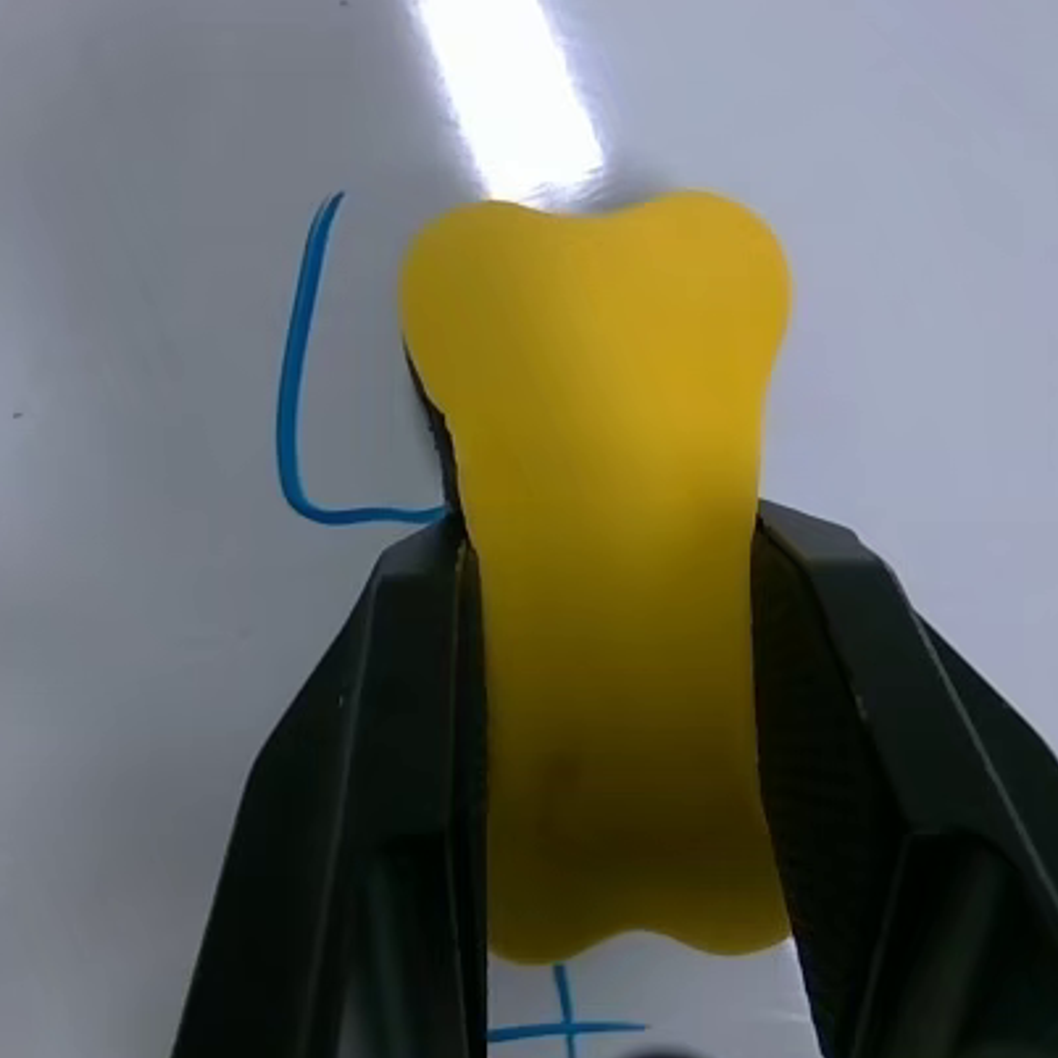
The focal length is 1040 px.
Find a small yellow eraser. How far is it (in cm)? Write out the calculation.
Pixel: (590, 351)
Endpoints: (590, 216), (628, 928)
Size in pixels = sqrt((628 - 590)**2 + (928 - 216)**2) = 713 px
Actual size ~ 6.4 cm
Depth = focal length * actual size / size in pixels = 1040 * 6.4 / 713 = 9.3 cm
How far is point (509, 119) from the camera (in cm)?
11.7
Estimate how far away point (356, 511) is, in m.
0.117
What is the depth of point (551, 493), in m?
0.090
